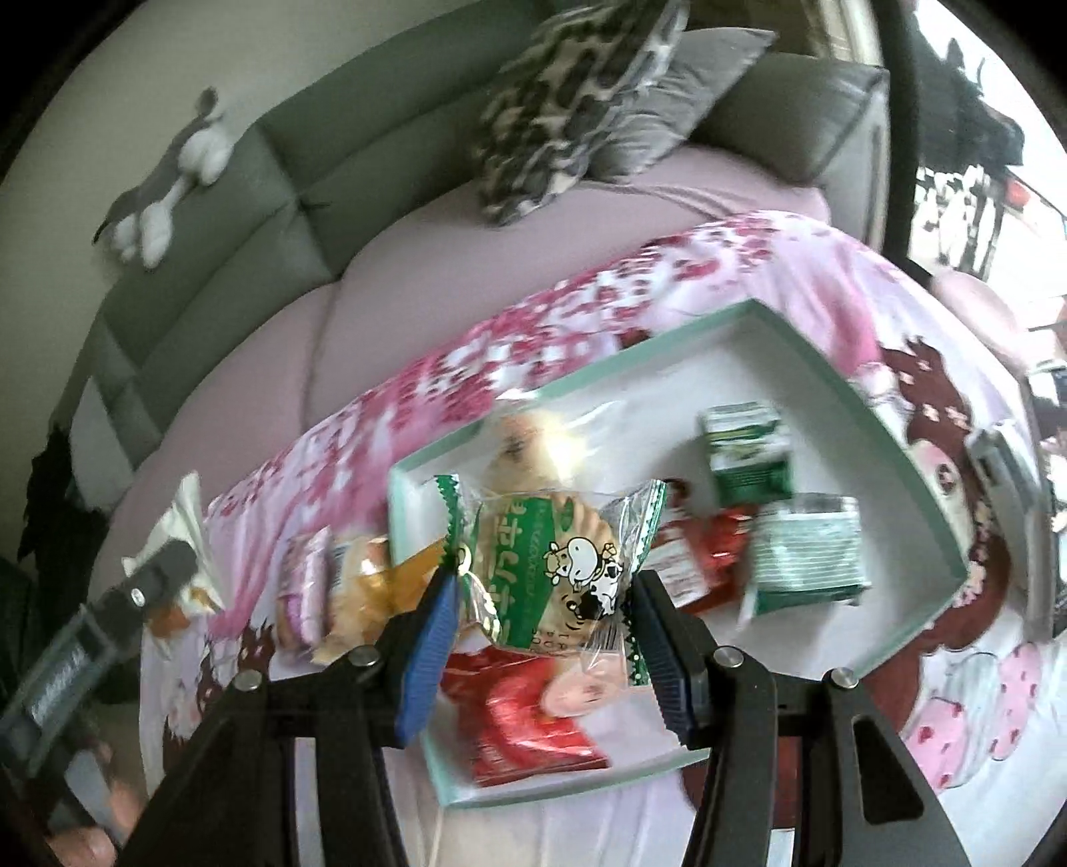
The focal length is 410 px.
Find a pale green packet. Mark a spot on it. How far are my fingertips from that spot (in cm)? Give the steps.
Where the fingertips would meet: pixel (544, 583), depth ≈ 12.9 cm
Pale green packet: pixel (553, 558), depth ≈ 10.7 cm
Forward = object depth - fingertip depth = 10.7 - 12.9 = -2.2 cm
Right of the fingertips ≈ 0.2 cm
Down from the fingertips ≈ -1.3 cm
Distance = √(forward² + right² + down²) = √((-2.2)² + 0.2² + (-1.3)²) = 2.6 cm
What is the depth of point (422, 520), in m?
0.289
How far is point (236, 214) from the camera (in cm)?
65.4
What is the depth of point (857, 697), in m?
0.053
